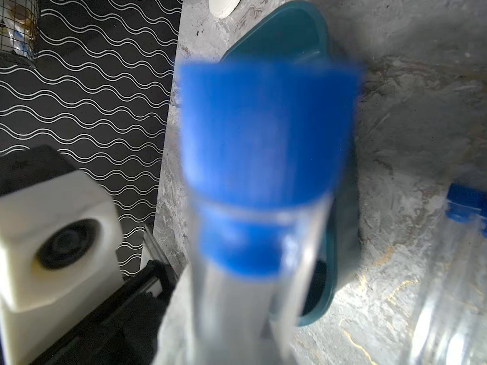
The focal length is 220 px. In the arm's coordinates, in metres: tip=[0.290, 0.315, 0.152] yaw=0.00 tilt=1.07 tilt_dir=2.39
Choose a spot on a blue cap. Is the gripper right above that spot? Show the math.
Blue cap: pixel (464, 197)
Going straight down, the gripper lands at: (331, 263)
Offset right in the picture ≈ 0.058 m
Offset up in the picture ≈ 0.039 m
Picture right, in the arm's axes = (cos(yaw), sin(yaw)) = (cos(0.00), sin(0.00)) = (1.000, 0.000)
Picture up, in the arm's axes = (-sin(yaw), cos(yaw)) = (0.000, 1.000)
Move = offset right × picture right + offset up × picture up = 0.058 × (1.000, 0.000) + 0.039 × (0.000, 1.000) = (0.058, 0.039) m
Target = tip + move = (0.290, 0.315) + (0.058, 0.039) = (0.348, 0.354) m
Length of the move = √(0.058² + 0.039²) = 0.070 m
Lined up (within 0.02 m)? 0.070 ≥ 0.02, so no
